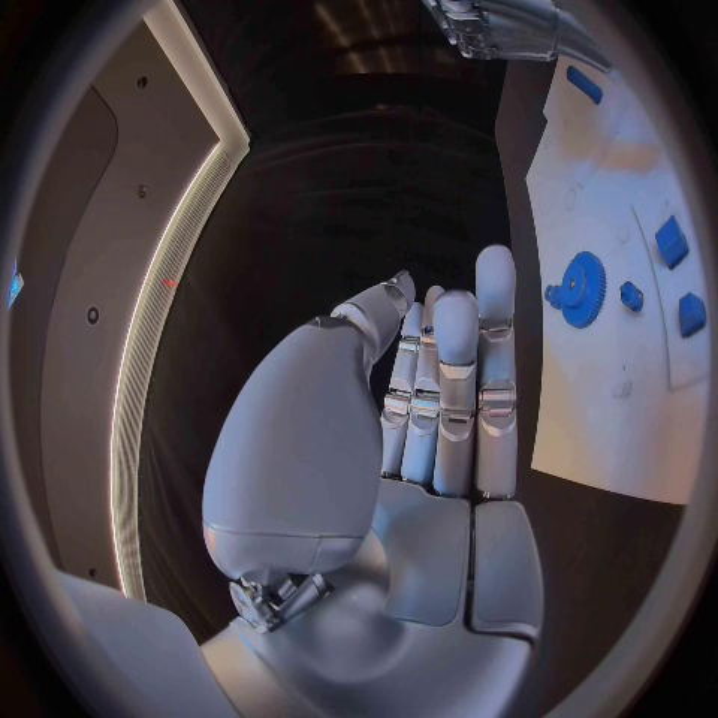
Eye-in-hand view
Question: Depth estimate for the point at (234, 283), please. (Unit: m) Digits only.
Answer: 0.821

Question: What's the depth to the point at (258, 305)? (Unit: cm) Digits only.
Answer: 77.3

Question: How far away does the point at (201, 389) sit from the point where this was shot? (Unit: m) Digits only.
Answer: 0.771

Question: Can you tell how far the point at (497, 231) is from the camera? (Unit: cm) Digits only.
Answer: 61.7

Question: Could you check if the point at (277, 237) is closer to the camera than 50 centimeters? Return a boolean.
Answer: false

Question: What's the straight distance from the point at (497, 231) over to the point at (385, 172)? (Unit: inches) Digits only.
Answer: 20.2

